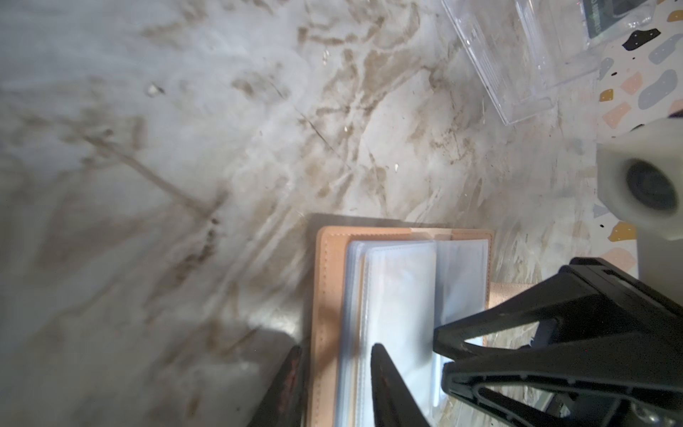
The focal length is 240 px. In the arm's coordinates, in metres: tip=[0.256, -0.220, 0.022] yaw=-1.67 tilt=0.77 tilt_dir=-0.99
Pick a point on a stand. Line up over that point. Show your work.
Stand: at (518, 62)
Where the gripper would land: (333, 354)
Offset right in the image: about 0.204 m
Offset up in the image: about 0.182 m
Image right, in the arm's axes = (cos(yaw), sin(yaw)) = (cos(-1.67), sin(-1.67)) = (-0.099, -0.995)
Image up, in the arm's axes = (-sin(yaw), cos(yaw)) = (0.995, -0.099)
Move = offset right * image right + offset up * image up = 0.204 * (-0.099, -0.995) + 0.182 * (0.995, -0.099) = (0.161, -0.221) m
New position = tip + move = (0.256, -0.220) + (0.161, -0.221) = (0.417, -0.441) m
Distance to move = sqrt(0.161^2 + (-0.221)^2) = 0.273 m
Lined up to begin with (within 0.02 m)? 0.273 >= 0.02, so no
